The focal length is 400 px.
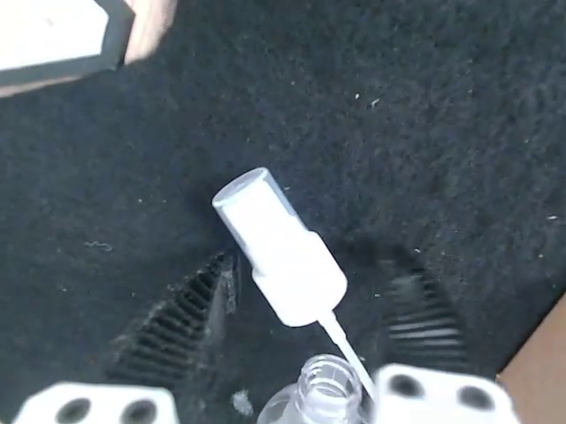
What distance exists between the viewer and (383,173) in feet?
0.383

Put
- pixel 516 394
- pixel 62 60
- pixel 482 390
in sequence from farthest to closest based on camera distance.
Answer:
pixel 516 394 → pixel 62 60 → pixel 482 390

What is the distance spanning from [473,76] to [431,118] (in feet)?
0.048

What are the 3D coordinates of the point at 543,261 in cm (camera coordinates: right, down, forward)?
(8.7, 1.7, 13.3)

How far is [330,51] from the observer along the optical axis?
0.103m

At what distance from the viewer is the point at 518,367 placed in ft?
0.471

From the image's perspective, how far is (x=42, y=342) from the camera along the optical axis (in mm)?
134

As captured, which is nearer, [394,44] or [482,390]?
[482,390]

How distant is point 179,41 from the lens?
0.100 meters

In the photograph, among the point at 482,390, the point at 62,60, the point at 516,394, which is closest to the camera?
the point at 482,390

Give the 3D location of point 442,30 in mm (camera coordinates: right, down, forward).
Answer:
(42, -45, 102)

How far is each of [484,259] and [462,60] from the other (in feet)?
0.209

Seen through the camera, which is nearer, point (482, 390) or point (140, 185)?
point (482, 390)

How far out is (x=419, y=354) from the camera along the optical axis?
0.291 ft

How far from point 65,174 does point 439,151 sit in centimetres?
10.5

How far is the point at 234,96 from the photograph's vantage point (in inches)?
4.17

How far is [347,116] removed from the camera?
0.109 m

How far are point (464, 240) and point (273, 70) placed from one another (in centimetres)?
7.9

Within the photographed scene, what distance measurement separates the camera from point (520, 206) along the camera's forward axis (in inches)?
4.87

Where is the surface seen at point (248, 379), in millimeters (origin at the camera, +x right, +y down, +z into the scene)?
(-11, 62, 146)

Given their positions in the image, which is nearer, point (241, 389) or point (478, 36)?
point (478, 36)

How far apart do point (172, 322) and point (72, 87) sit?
0.213 feet

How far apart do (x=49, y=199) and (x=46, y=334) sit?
5.0cm
